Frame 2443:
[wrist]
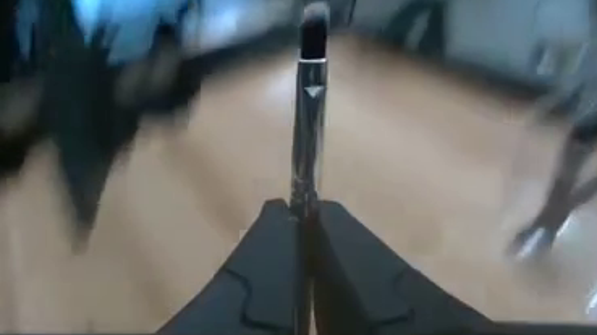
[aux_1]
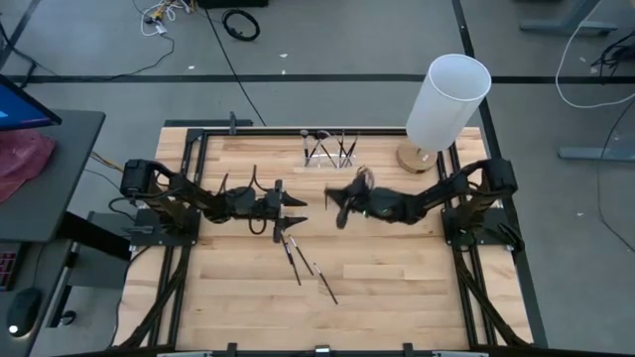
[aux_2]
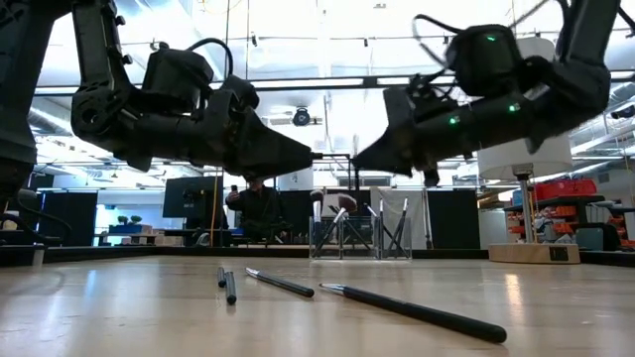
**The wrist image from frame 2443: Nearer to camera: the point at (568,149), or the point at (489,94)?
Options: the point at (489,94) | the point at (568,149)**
the point at (568,149)

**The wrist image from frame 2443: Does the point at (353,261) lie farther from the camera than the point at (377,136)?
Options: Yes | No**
No

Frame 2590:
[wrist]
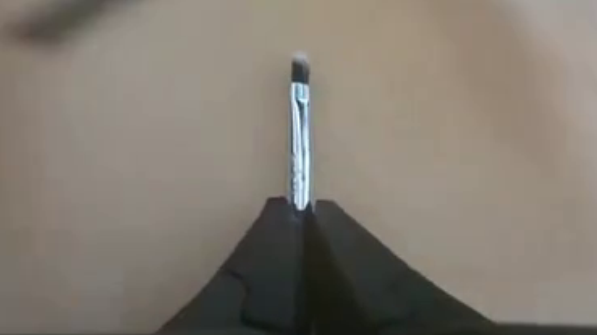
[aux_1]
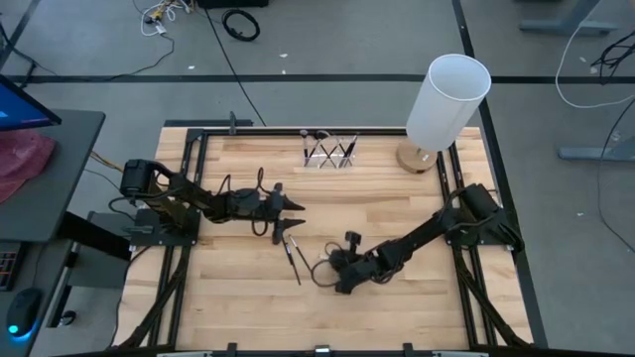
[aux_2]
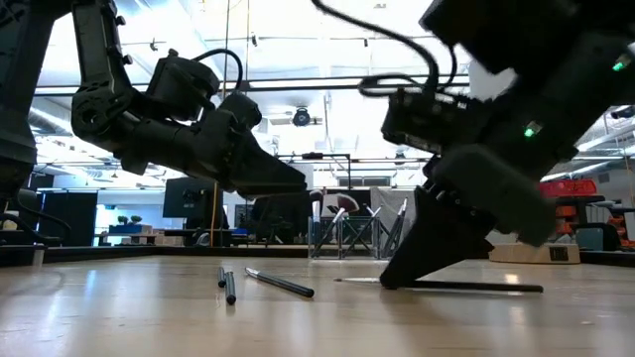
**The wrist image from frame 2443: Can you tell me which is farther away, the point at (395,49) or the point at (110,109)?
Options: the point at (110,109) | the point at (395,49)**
the point at (395,49)

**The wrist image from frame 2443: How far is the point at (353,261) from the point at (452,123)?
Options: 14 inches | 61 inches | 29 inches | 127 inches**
14 inches

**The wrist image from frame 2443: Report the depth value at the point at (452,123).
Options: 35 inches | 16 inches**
16 inches

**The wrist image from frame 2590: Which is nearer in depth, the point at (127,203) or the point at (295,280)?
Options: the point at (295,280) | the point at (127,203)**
the point at (295,280)

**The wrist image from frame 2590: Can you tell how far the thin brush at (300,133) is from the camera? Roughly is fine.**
5 inches

